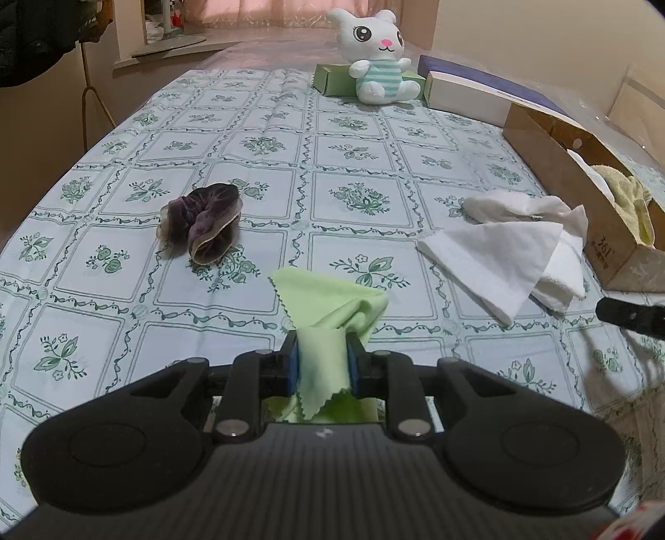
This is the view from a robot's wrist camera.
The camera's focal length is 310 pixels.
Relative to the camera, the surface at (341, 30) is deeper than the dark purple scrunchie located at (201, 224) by 192mm.
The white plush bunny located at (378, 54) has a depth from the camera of 392mm.
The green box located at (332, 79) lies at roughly 443mm from the camera.
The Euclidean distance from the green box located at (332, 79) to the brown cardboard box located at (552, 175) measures 364mm.
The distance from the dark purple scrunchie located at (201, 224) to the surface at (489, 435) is 184mm.
